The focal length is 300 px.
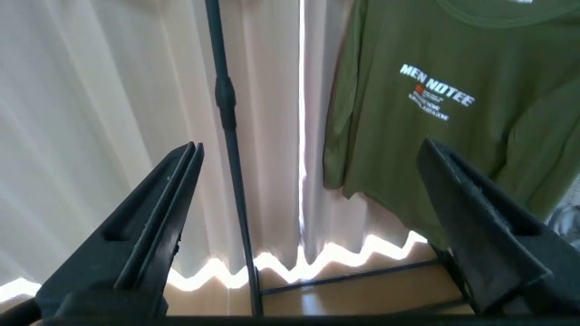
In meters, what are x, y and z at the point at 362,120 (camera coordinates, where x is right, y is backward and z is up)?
(0.181, -0.695, 0.098)

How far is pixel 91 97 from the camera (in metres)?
0.630

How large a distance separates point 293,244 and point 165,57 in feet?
2.363

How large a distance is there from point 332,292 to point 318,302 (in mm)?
63

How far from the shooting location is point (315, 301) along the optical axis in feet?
3.417

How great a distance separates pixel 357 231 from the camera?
1.041 metres

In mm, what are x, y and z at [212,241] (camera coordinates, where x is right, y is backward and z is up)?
(-262, -1039, -282)

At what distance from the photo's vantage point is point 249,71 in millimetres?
669

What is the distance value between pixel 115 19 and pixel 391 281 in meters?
1.147

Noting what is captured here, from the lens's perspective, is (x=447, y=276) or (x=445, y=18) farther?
(x=447, y=276)

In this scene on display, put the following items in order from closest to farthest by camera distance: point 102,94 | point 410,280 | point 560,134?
point 560,134 → point 102,94 → point 410,280

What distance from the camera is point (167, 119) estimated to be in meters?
0.699

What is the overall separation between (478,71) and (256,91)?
448mm

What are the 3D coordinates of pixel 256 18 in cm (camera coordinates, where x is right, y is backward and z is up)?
(-5.9, -58.8, 28.8)

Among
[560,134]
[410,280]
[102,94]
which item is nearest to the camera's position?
[560,134]

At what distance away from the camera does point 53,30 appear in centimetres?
53.7

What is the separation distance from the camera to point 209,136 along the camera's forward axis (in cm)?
73.7

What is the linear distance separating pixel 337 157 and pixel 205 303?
27.51 inches

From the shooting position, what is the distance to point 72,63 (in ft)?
1.902

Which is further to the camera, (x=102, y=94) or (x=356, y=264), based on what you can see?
(x=356, y=264)

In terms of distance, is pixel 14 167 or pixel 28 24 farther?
pixel 14 167

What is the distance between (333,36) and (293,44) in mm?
91

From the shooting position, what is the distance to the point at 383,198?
32.54 inches
